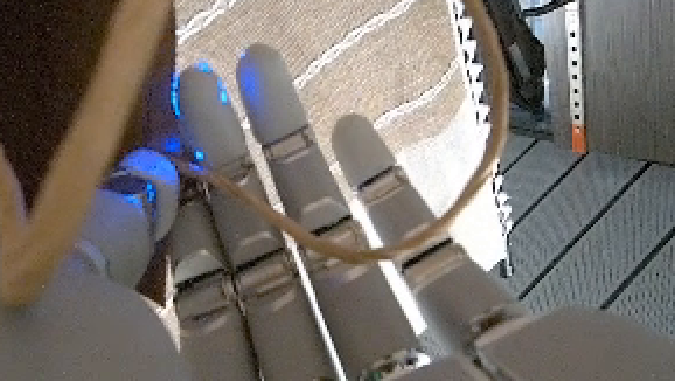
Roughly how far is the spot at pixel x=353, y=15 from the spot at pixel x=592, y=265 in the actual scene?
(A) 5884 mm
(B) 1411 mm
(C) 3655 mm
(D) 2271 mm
(B)
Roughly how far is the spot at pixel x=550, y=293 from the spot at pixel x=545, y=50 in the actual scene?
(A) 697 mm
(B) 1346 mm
(A)
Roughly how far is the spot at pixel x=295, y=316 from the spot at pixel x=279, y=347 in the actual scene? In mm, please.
7 mm
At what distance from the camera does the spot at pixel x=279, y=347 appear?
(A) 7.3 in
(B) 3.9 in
(B)
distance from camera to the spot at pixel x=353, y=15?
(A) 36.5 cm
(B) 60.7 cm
(B)
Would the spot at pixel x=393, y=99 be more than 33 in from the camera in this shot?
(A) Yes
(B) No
(B)
